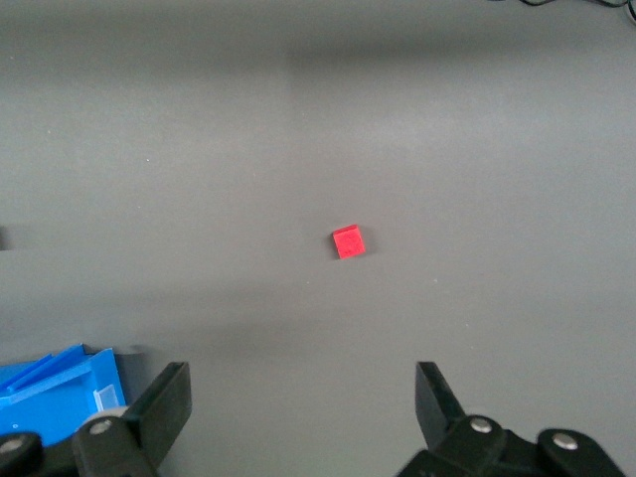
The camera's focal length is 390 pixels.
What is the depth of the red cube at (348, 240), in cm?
57.1
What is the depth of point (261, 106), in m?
0.534
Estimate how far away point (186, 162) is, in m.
0.548
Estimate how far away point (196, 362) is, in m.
0.599
